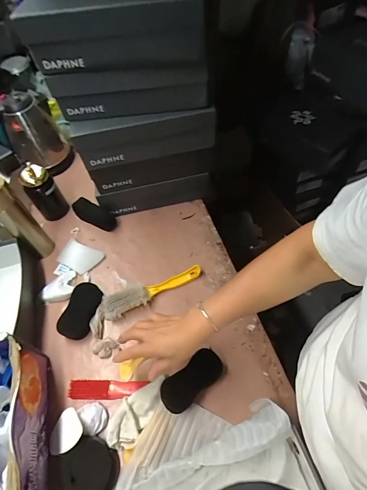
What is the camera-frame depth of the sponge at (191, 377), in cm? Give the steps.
Opposite edges: (163, 404), (219, 357)
Real span across the line of sight ~ 14.2 cm
Span in the image = sqrt((219 - 163)**2 + (404 - 357)**2) = 73 px
Focal length ~ 300 px
Depth = focal length * real span / span in the image = 300 * 14.2 / 73 = 58.4 cm
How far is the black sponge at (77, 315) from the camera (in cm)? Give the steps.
Opposite edges: (94, 284), (67, 338)
Real span across the line of sight ~ 13.7 cm
Span in the image = sqrt((94 - 67)**2 + (338 - 284)**2) = 60 px
Depth = focal length * real span / span in the image = 300 * 13.7 / 60 = 68.5 cm
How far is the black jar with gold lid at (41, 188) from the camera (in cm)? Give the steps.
Opposite edges: (25, 165), (62, 217)
Real span across the line of sight ~ 16.9 cm
Span in the image = sqrt((62 - 25)**2 + (217 - 165)**2) = 64 px
Depth = focal length * real span / span in the image = 300 * 16.9 / 64 = 79.2 cm
